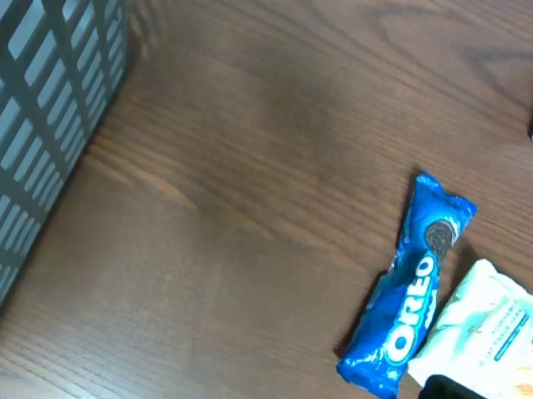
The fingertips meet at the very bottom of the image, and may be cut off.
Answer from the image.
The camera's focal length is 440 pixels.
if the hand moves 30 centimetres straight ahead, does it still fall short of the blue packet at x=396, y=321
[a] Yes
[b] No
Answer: b
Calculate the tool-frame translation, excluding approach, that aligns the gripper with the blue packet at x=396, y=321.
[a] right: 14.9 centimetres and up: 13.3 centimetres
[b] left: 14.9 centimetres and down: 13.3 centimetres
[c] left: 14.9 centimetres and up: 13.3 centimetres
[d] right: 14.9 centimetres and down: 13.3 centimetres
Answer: d
